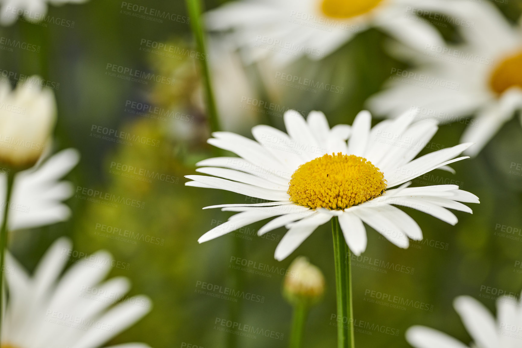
Q1. The flower center disc florets seen at (336,181) — depth? Give it in millimeters.
A1. 158 mm

Q2. Find the depth of the white daisy flower seen at (331,179). Give it in millimeters.
A2. 159 mm

Q3. Say the depth of the white petal seen at (241,187). Give it in millimeters.
A3. 162 mm

Q4. The flower stem seen at (343,288) is how far from the camera? Give it in millimeters.
A4. 149 mm

Q5. Is it more than 100 mm from the camera to the surface at (415,137)? Write 1 for yes and 0 for no.
A5. 1

Q6. Estimate how far from the lens the surface at (277,145) is. Give it in millimeters.
A6. 180 mm

Q7. What's the z-distance of the surface at (392,147) from the camera? Give it in millimeters.
A7. 174 mm

